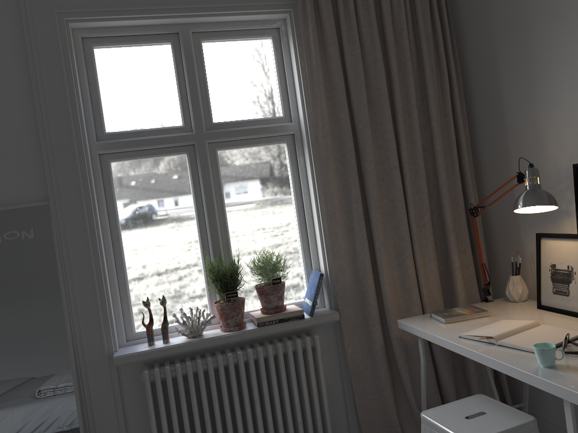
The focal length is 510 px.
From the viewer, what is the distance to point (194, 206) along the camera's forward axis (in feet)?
8.41

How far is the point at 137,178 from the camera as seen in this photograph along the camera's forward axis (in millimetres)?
2510

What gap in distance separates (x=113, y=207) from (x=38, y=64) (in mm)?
713

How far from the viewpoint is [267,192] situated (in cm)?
268

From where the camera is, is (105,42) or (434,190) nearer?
(105,42)

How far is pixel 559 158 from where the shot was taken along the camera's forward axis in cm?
220

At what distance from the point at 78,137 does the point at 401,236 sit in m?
1.61

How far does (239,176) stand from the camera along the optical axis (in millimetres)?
2640

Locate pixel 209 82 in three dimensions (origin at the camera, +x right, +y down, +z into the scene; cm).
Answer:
(-41, -68, 261)

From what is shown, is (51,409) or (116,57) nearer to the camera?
(51,409)

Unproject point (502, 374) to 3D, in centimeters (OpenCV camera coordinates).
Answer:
(110, 81, 263)

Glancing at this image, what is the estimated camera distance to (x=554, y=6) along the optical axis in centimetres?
211

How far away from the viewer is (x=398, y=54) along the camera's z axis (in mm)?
2657

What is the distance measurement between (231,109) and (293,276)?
3.05 feet

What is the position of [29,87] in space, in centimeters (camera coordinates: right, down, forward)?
(-116, -58, 228)

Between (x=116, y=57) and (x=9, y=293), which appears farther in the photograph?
(x=116, y=57)

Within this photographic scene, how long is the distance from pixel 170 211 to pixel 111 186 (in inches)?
12.0

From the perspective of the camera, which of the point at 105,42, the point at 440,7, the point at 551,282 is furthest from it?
the point at 440,7

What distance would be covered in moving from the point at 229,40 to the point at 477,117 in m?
1.36

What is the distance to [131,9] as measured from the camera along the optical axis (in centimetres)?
238

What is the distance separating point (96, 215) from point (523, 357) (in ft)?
6.05

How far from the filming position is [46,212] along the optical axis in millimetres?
2274

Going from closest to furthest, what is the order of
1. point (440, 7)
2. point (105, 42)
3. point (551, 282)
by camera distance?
point (551, 282) < point (105, 42) < point (440, 7)
